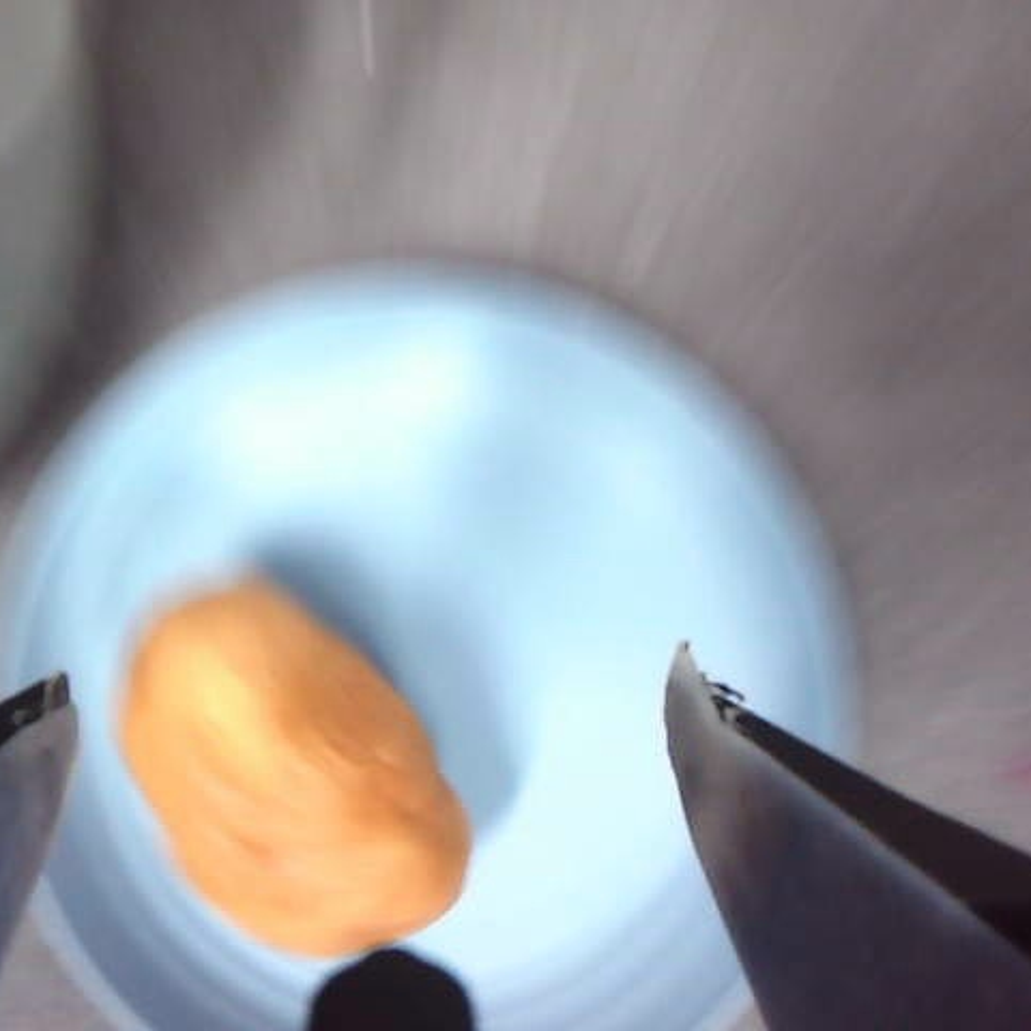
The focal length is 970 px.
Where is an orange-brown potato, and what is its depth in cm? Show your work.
Location: (284, 767)
Endpoints: (199, 598), (376, 944)
Span in the image = √((376 - 199)² + (944 - 598)²) = 389 px
Actual span ≈ 8.3 cm
Distance from the camera = focal length · actual span / span in the image = 970 · 8.3 / 389 = 20.7 cm
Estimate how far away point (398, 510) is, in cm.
24.7
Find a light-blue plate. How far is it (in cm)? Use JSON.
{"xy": [471, 460], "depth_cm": 24.5}
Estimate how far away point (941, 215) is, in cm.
24.3
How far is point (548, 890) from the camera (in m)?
0.245
